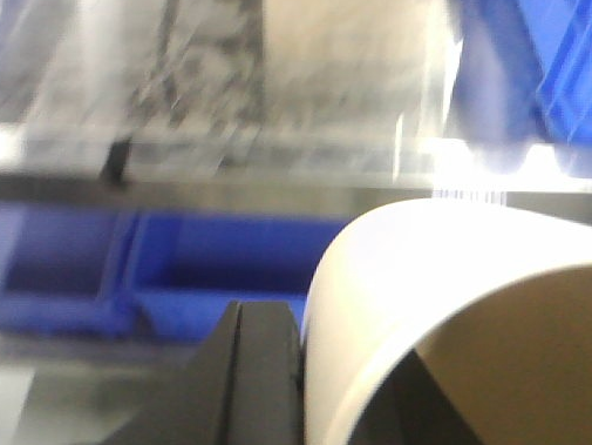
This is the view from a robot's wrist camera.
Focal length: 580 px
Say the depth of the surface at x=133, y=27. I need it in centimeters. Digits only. 58
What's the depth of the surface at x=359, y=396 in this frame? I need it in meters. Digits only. 0.07
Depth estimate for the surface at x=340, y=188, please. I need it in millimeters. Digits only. 445
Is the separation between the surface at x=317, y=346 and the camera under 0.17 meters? Yes.
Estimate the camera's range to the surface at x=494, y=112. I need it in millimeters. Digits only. 497
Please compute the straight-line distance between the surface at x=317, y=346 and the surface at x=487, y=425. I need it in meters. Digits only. 0.08
